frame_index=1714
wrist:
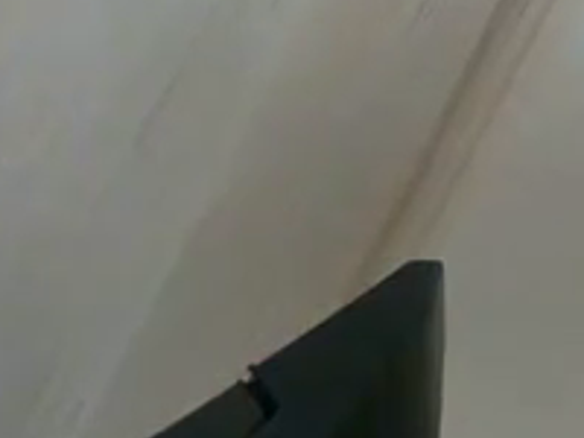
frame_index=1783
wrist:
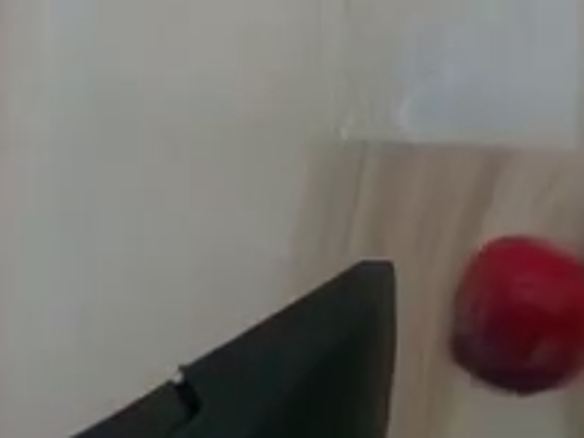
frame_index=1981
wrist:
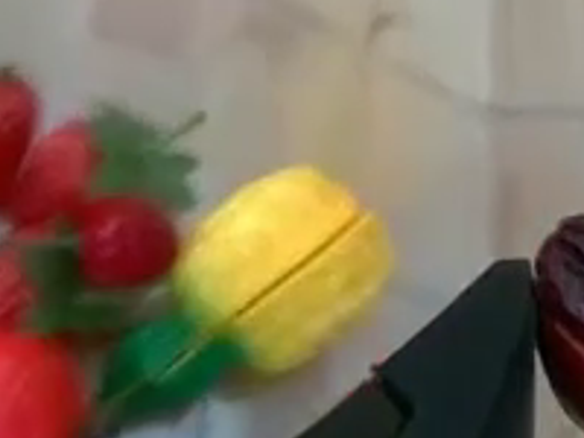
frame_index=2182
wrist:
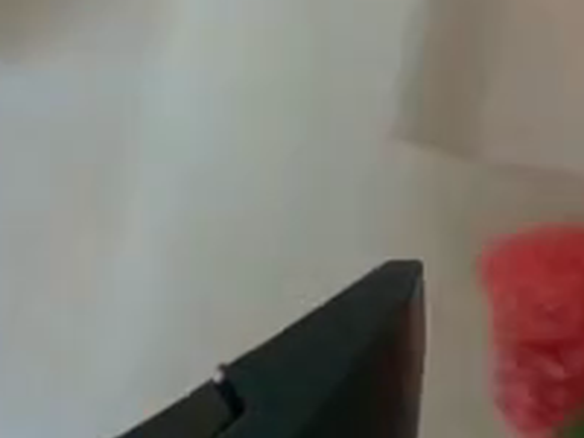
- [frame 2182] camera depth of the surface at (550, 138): 134 millimetres
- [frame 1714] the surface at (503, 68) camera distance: 171 millimetres
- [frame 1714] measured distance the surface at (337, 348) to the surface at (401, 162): 98 millimetres
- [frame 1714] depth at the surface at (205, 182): 188 millimetres
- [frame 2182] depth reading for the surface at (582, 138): 132 millimetres
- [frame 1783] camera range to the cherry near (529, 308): 130 millimetres
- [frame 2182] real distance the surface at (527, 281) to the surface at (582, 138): 28 millimetres
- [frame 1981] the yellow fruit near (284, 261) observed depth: 248 millimetres
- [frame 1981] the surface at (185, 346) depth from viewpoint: 252 millimetres
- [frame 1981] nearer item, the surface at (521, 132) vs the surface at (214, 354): The surface at (214, 354)
